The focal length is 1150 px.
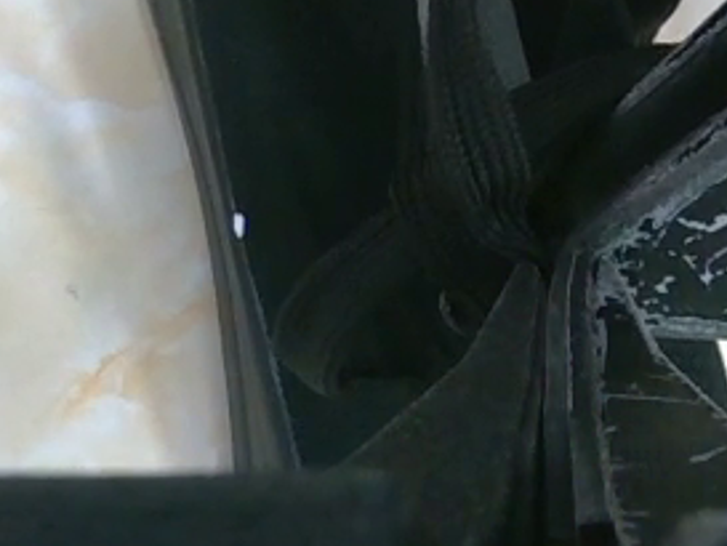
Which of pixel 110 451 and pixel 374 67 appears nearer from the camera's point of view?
pixel 374 67

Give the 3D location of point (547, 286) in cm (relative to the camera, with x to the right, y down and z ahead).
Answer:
(2.2, 0.2, 13.9)

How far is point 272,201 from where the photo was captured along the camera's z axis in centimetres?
18.6

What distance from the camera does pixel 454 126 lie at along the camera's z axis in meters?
0.153

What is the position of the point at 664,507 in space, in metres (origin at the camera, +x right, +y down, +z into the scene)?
(0.020, 0.016, 0.077)

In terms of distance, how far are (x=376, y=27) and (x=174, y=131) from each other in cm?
4.6

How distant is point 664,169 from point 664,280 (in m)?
0.015

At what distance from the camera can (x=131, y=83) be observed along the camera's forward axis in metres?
0.202

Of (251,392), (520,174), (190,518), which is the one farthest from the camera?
(251,392)

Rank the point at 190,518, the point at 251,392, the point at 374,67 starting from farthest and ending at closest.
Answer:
the point at 251,392 → the point at 374,67 → the point at 190,518

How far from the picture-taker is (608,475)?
84mm

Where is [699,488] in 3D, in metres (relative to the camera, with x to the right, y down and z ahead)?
(0.024, 0.015, 0.081)

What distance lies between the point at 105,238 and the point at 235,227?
2.7cm

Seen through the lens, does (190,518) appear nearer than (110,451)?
Yes

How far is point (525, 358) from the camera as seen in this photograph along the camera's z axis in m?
0.113

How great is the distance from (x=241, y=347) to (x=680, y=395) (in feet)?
0.352

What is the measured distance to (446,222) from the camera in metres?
0.157

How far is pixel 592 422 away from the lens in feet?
0.313

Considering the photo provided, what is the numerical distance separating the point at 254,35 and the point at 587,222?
65mm

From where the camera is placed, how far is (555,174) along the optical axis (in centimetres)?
15.3

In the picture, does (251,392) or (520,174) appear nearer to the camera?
(520,174)

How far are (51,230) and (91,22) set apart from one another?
0.035 m

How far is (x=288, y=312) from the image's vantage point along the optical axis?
0.181 m
